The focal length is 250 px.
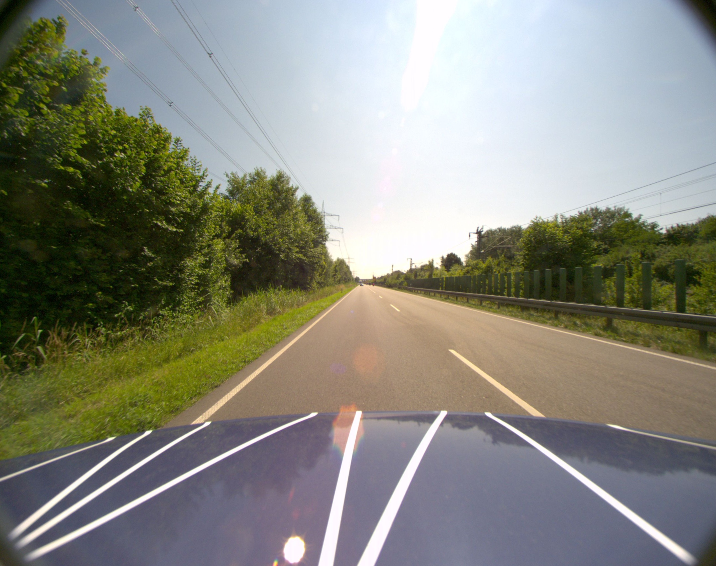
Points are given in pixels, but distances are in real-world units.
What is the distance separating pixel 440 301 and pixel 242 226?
15425mm

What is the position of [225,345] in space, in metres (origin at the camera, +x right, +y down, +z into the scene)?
(-4.01, 1.78, 7.52)

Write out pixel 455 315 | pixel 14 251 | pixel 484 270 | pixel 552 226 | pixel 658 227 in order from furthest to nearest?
1. pixel 658 227
2. pixel 484 270
3. pixel 552 226
4. pixel 455 315
5. pixel 14 251

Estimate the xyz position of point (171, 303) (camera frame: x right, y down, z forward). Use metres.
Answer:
(-6.35, 0.60, 8.50)

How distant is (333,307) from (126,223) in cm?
1209

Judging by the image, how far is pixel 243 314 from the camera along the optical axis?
10.0 m

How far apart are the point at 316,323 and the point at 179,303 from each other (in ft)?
16.2

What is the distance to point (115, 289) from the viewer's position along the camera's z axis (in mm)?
6729

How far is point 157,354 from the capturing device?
18.6ft

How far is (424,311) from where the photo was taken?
13851mm

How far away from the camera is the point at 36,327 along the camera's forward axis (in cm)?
524

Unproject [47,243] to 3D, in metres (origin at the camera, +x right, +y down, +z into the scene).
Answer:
(-6.65, -0.89, 5.37)

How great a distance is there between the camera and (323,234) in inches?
1100

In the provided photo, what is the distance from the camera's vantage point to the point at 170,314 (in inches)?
341

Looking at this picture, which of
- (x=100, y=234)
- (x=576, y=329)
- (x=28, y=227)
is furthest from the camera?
(x=576, y=329)

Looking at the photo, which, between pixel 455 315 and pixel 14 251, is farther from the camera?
pixel 455 315

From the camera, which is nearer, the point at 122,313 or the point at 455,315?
the point at 122,313

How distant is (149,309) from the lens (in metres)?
7.63

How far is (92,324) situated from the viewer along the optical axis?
610 centimetres

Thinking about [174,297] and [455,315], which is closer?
[174,297]

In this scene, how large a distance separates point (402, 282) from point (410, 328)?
51068 millimetres

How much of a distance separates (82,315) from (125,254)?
178cm

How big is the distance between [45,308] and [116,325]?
1.36m
